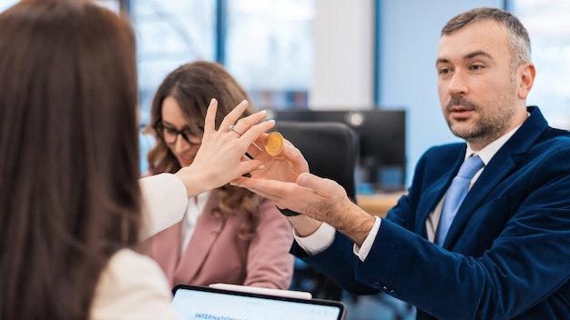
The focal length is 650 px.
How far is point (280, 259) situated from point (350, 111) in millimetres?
1957

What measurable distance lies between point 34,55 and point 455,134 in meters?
1.11

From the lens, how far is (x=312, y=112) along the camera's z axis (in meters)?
3.49

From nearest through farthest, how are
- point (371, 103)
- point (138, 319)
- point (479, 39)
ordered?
point (138, 319)
point (479, 39)
point (371, 103)

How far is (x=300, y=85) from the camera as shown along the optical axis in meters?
5.94

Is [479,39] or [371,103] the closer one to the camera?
[479,39]

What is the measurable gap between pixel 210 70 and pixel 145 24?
4764mm

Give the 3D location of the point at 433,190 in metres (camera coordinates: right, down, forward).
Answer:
(0.36, 0.07, 1.57)

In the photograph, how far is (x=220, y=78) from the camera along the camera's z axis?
1.82 m

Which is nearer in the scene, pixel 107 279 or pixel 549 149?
pixel 107 279

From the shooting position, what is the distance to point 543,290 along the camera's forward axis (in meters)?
1.25

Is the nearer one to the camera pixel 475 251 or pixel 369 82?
pixel 475 251

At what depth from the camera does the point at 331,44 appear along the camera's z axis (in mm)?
5488

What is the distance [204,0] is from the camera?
6152mm

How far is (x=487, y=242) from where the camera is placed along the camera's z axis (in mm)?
1358

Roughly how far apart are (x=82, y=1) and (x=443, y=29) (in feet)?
3.53

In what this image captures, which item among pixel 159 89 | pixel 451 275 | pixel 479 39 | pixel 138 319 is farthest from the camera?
pixel 159 89

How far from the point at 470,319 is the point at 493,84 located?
0.58 metres

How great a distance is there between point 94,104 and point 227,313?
555mm

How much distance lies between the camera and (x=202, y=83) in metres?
1.81

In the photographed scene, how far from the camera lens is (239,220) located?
1.75 meters

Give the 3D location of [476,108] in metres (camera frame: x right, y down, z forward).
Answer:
(0.45, -0.12, 1.53)

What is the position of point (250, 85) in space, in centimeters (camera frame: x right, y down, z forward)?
(-32, -70, 606)
